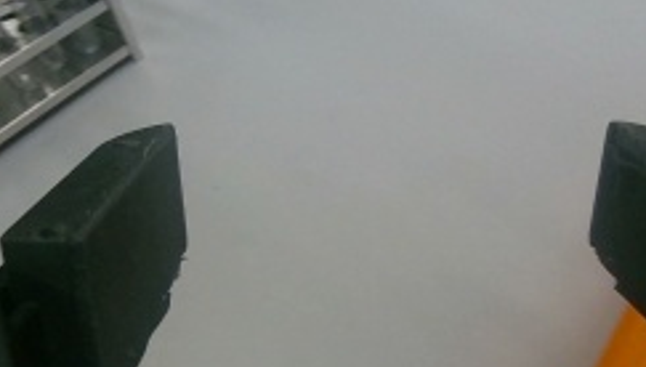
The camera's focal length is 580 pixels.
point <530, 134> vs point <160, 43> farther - Point <160, 43>.
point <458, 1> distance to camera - 33.9 cm.
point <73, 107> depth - 32.0 cm.
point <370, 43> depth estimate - 32.3 cm.
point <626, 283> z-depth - 9.0 cm.
